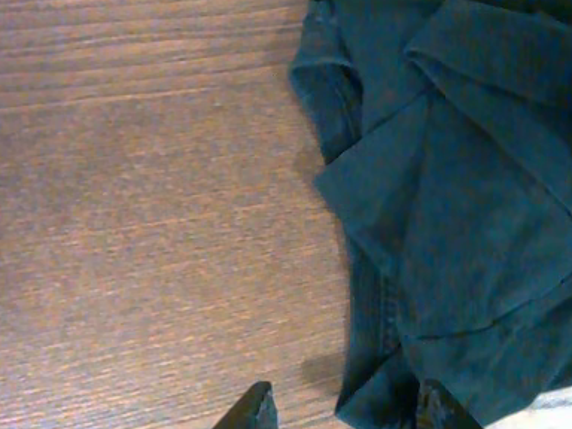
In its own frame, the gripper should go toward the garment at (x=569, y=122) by 0.09m to the right and 0.02m up.
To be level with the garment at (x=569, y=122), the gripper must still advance 0.14m.
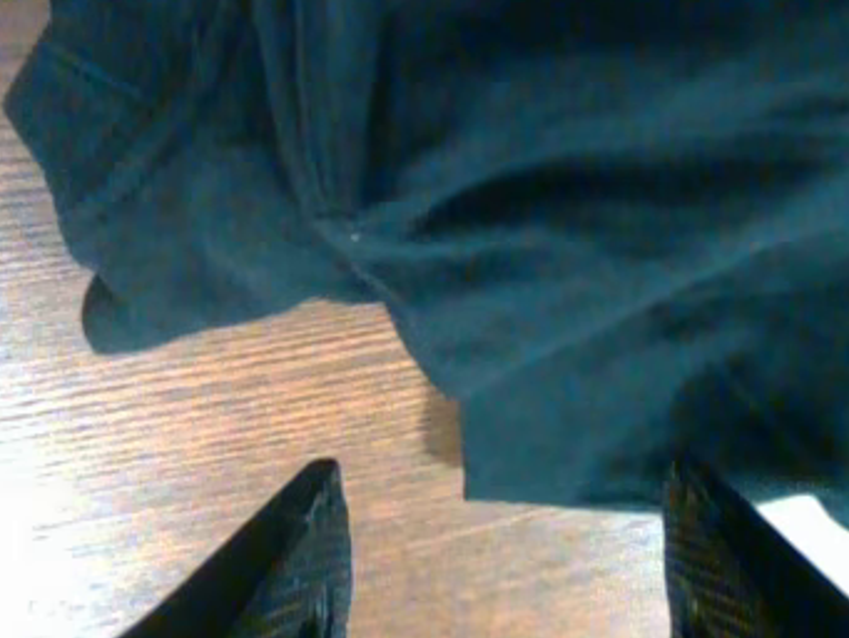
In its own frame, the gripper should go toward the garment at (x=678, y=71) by 0.03m to the right and 0.04m up.
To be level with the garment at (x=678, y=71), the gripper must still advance 0.05m.
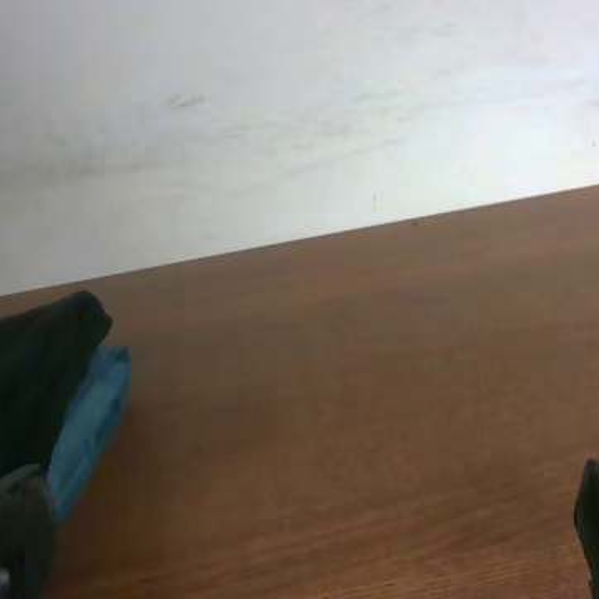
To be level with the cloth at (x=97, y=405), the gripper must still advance 0.23m.
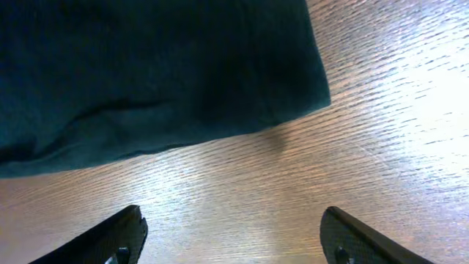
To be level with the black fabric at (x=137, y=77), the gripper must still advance 0.04m.
